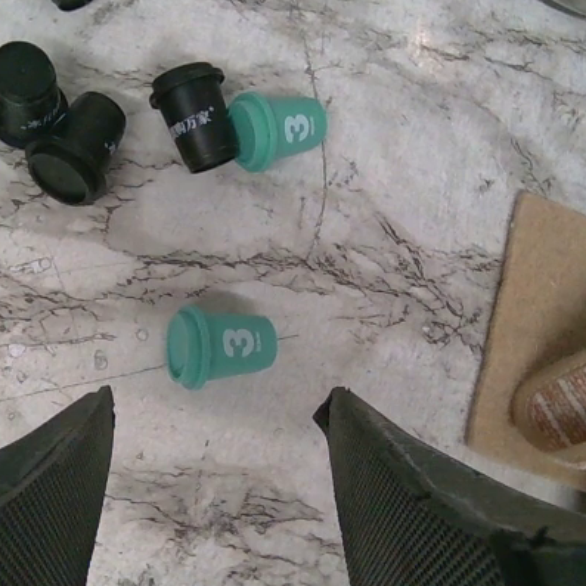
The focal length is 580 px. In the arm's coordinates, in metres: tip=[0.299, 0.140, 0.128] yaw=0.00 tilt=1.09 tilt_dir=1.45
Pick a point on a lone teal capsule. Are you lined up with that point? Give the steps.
Lone teal capsule: at (222, 346)
Where the gripper would land if lowered straight down: (158, 428)
Error right in the image ≈ 0.022 m
Error up in the image ≈ 0.033 m
Image right, in the arm's axes = (cos(yaw), sin(yaw)) = (cos(0.00), sin(0.00)) = (1.000, 0.000)
Image up, in the arm's axes = (-sin(yaw), cos(yaw)) = (0.000, 1.000)
Move = error right × image right + error up × image up = 0.022 × (1.000, 0.000) + 0.033 × (0.000, 1.000) = (0.022, 0.033) m
Target = tip + move = (0.299, 0.140) + (0.022, 0.033) = (0.321, 0.173) m
Length of the move = √(0.022² + 0.033²) = 0.040 m
Lined up (within 0.02 m)? 0.040 ≥ 0.02, so no
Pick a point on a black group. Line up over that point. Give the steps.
Black group: at (34, 114)
Where the gripper would land if lowered straight down: (158, 428)
Error right in the image ≈ -0.059 m
Error up in the image ≈ 0.125 m
Image right, in the arm's axes = (cos(yaw), sin(yaw)) = (cos(0.00), sin(0.00)) = (1.000, 0.000)
Image up, in the arm's axes = (-sin(yaw), cos(yaw)) = (0.000, 1.000)
Move = error right × image right + error up × image up = -0.059 × (1.000, 0.000) + 0.125 × (0.000, 1.000) = (-0.059, 0.125) m
Target = tip + move = (0.299, 0.140) + (-0.059, 0.125) = (0.240, 0.265) m
Length of the move = √((-0.059)² + 0.125²) = 0.138 m
Lined up before moving (within 0.02 m)? 0.138 ≥ 0.02, so no
